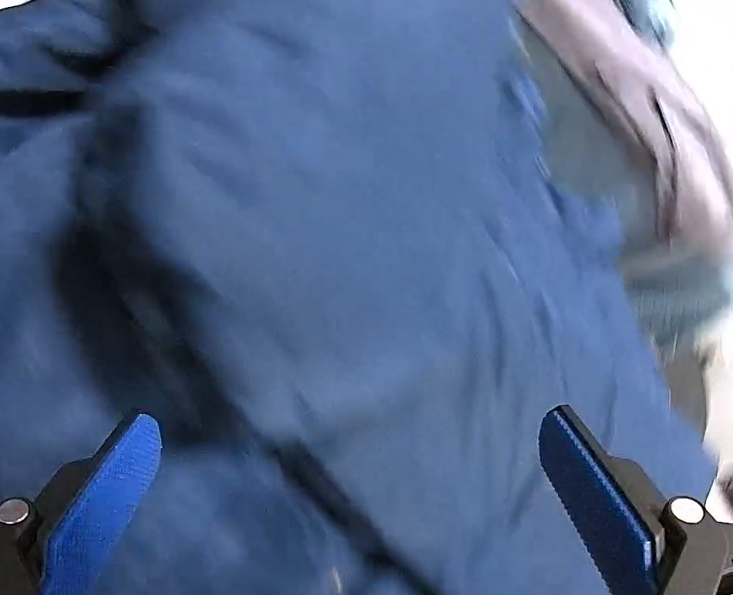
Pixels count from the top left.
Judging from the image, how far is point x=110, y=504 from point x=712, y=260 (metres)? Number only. 0.76
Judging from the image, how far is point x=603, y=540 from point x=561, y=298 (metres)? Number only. 0.24
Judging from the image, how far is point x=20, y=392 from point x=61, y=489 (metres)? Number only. 0.11
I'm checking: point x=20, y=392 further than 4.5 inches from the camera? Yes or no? yes
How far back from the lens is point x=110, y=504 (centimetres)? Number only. 8
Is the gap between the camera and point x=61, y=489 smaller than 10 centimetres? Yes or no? yes
